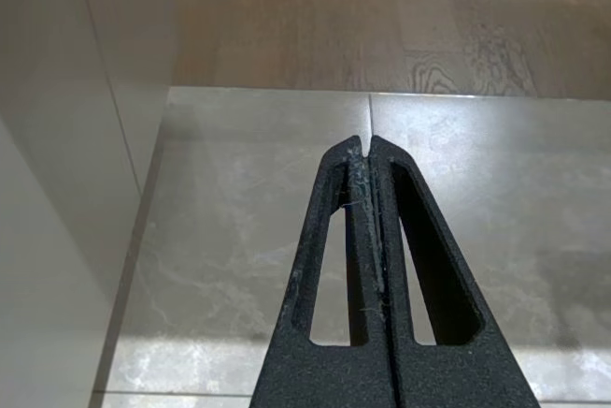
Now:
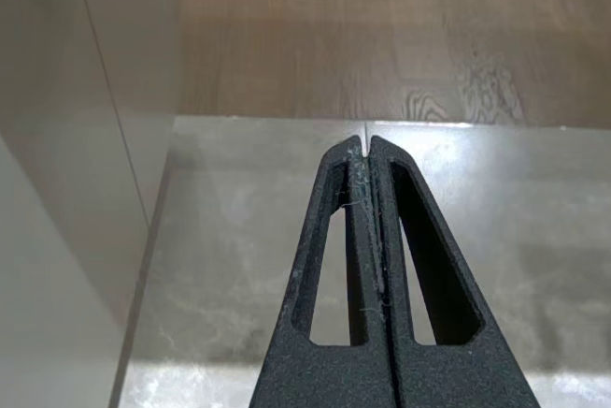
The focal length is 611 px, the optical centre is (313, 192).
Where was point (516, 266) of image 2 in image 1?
[529, 239]
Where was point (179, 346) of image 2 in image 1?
[173, 321]
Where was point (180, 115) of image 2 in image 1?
[176, 86]
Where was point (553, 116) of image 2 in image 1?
[565, 88]
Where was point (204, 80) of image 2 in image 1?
[200, 51]
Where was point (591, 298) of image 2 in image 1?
[610, 272]
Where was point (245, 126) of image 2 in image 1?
[243, 97]
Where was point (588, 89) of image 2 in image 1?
[601, 61]
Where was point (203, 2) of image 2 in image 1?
out of view
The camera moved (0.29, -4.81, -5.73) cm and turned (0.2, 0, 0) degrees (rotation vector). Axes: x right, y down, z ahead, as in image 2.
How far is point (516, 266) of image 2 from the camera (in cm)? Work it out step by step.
Match in image 1: (529, 239)
Lens distortion: small
Without the rotation = (529, 239) rotated by (-0.2, 0, 0) degrees = (529, 241)
Parallax in y = 241 - 266 = -25 px
Pixels from centre = 241 - 192 = 49 px
Depth = (focal length * move down - pixels from centre * move ahead) / parallax = (611 * (-4.81) - 49 * (-5.73)) / (-25) = (-2938.91 - (-280.77)) / (-25) = -2658.14 / (-25) = 106.3 cm
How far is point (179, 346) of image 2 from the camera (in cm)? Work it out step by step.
Match in image 1: (173, 321)
Lens distortion: small
Without the rotation = (173, 321) rotated by (-0.2, 0, 0) degrees = (173, 323)
Parallax in y = 323 - 346 = -23 px
Pixels from centre = 323 - 192 = 131 px
Depth = (focal length * move down - pixels from centre * move ahead) / parallax = (611 * (-4.81) - 131 * (-5.73)) / (-23) = (-2938.91 - (-750.63)) / (-23) = -2188.28 / (-23) = 95.1 cm
